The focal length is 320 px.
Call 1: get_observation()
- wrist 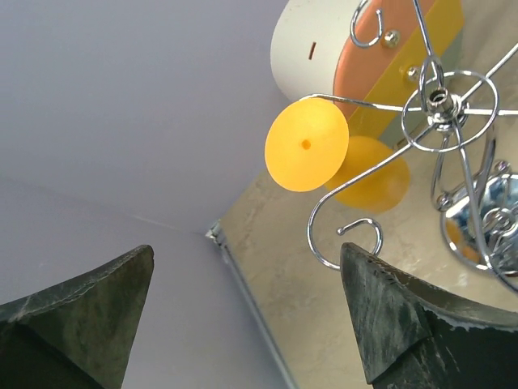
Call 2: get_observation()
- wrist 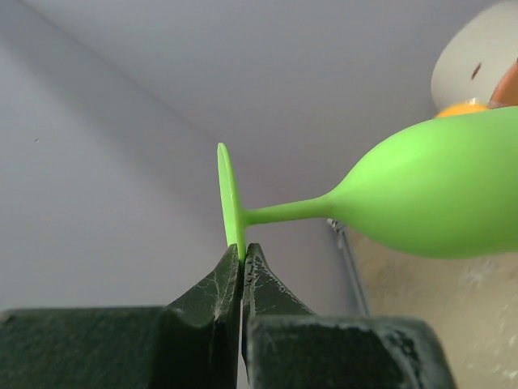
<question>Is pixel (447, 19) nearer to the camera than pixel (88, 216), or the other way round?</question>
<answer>pixel (88, 216)</answer>
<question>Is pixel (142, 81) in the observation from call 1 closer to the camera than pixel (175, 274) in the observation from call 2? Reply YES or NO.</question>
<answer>NO</answer>
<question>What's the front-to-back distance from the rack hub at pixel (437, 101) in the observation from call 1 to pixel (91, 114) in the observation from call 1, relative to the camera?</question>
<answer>roughly 35.0 cm</answer>
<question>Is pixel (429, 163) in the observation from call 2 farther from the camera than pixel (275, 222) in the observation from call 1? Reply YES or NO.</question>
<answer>NO</answer>
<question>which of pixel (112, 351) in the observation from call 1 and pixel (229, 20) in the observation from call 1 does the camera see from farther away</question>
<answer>pixel (229, 20) in the observation from call 1</answer>
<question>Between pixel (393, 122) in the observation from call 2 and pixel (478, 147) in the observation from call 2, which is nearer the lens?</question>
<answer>pixel (478, 147) in the observation from call 2</answer>
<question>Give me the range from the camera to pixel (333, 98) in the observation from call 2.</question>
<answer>roughly 72.2 cm</answer>
